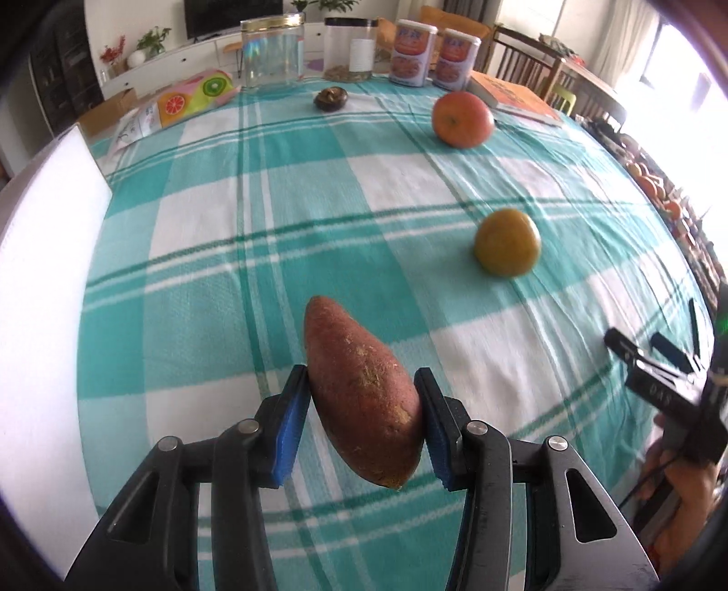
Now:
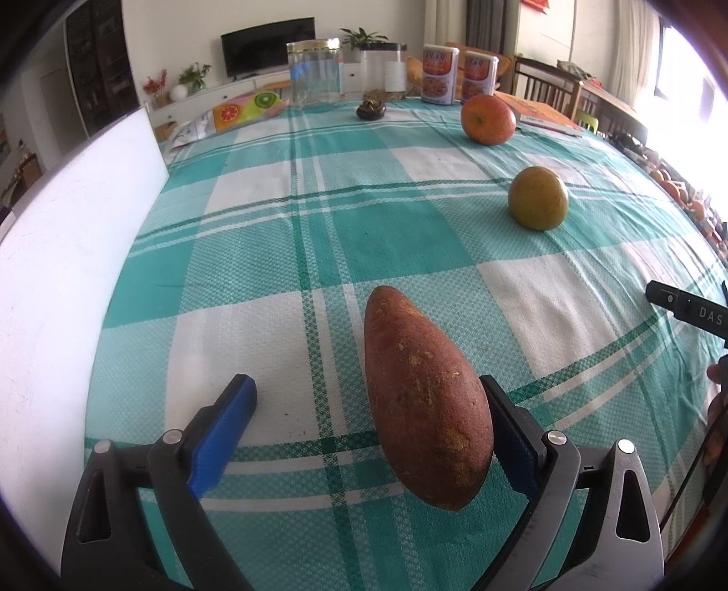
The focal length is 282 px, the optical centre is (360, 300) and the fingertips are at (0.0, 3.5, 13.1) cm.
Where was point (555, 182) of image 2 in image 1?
[527, 225]
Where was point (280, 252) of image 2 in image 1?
[230, 320]
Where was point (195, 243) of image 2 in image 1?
[145, 301]
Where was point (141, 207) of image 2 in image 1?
[86, 244]
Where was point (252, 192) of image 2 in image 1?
[196, 229]
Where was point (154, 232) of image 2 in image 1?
[103, 278]
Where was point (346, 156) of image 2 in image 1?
[298, 170]
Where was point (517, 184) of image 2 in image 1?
[486, 231]
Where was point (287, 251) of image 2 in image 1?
[237, 320]
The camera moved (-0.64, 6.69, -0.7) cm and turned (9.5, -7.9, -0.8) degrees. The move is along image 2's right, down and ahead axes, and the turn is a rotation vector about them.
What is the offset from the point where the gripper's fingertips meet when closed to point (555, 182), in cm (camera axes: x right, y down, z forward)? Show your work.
Same point in image 1: (527, 225)
Lens distortion: too large to triangulate
Depth by eye: about 15.1 cm
Right of the camera: about 13.8 cm
Down from the camera: about -8.4 cm
Offset = (right, down, depth) - fingertips = (13.8, -8.4, 15.1) - (0.0, 3.5, 13.1) = (13.8, -11.9, 2.0) cm
Between the fingers? no
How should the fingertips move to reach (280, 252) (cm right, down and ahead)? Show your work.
Same point in image 1: (230, 320)
Lens distortion: small
Corrected for the turn = (230, 320) rotated by (-9.5, 7.9, 0.8) degrees = (272, 364)
Shift in y = 364 - 252 = 112 px
Pixels from centre = 364 - 300 = 64 px
Depth = (focal length * move down - pixels from centre * move ahead) / shift = (282 * 6.69 - 64 * (-0.7)) / 112 = (1886.58 - (-44.8)) / 112 = 1931.38 / 112 = 17.2 cm
Right of the camera: about -5.1 cm
Down from the camera: about -3.1 cm
Offset = (right, down, depth) - fingertips = (-5.1, -3.1, 17.2) - (0.0, 3.5, 13.1) = (-5.1, -6.6, 4.1) cm
Between the fingers? no
